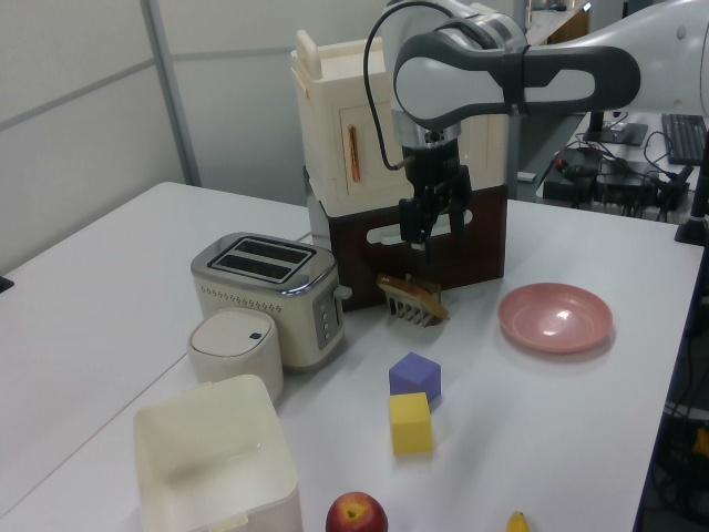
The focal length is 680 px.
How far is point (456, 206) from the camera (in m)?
0.976
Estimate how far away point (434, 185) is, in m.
0.917
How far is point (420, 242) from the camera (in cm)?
92.1
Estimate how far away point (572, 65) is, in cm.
63.4
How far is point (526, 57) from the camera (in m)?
0.654
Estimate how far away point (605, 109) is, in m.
0.649
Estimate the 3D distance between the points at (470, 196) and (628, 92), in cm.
38.1
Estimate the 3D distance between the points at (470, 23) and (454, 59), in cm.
9.1
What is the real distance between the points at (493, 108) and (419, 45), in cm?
10.4
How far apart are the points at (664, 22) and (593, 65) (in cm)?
7.1
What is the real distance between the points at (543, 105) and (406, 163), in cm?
26.9
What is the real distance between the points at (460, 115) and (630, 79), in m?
0.174
